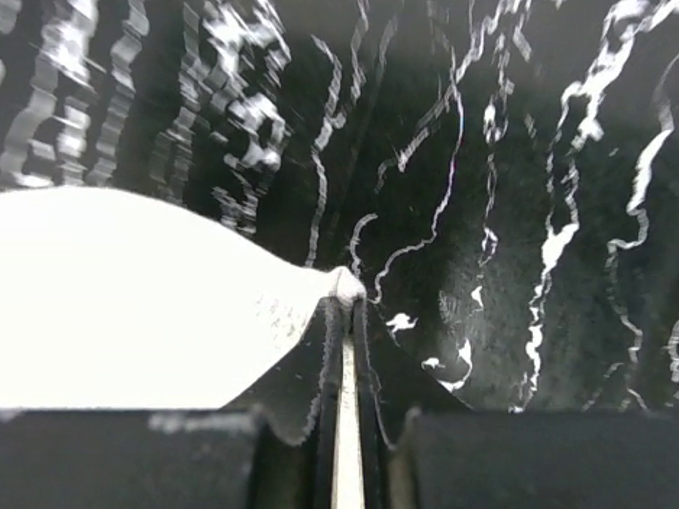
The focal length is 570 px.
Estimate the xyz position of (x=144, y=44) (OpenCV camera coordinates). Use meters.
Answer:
(-0.121, -0.130, 0.349)

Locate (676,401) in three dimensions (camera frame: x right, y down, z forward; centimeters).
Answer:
(19.1, 8.3, 31.6)

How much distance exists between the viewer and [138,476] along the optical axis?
3.2cm

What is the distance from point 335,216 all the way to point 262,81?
0.093 meters

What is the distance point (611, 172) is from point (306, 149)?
17.7 cm

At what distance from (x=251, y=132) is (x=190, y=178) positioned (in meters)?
0.047

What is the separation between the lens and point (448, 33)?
32.6cm

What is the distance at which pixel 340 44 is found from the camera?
1.097 ft

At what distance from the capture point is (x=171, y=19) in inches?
13.65

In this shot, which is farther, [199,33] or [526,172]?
[199,33]

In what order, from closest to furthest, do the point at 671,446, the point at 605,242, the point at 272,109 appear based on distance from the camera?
the point at 671,446 → the point at 605,242 → the point at 272,109

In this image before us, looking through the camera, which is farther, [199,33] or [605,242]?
[199,33]

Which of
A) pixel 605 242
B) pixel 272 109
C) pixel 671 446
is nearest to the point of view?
pixel 671 446

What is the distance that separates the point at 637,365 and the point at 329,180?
0.207 m

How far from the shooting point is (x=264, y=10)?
1.113ft

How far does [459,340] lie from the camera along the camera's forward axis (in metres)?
0.330

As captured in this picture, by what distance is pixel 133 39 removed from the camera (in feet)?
1.148

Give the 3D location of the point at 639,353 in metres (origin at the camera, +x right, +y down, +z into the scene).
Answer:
(0.171, 0.056, 0.318)

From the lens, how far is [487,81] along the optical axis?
32.4cm

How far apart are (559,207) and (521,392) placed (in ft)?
0.358

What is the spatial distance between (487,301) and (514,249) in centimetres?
3.4

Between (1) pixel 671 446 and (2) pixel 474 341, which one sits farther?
(2) pixel 474 341

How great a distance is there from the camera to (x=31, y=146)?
1.181ft
